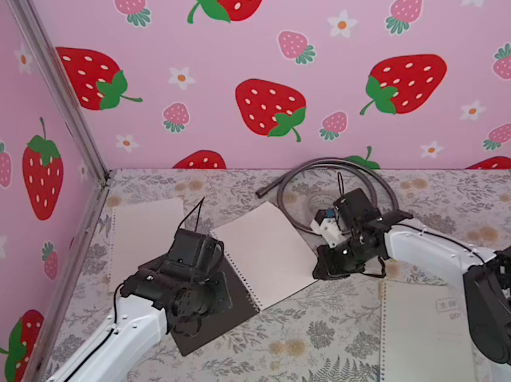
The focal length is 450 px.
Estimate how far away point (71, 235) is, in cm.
115.0
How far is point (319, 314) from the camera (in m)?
0.97
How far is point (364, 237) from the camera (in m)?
0.75
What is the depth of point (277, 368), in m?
0.89
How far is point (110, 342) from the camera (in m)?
0.50
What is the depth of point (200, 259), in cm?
66.6
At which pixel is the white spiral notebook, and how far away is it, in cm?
(414, 351), 100.8 cm
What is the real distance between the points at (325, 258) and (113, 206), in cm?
61.2
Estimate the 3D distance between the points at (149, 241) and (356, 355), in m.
0.56
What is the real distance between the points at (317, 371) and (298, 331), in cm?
9.4
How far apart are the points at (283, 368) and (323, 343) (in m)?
0.10
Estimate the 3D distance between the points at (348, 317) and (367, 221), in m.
0.26
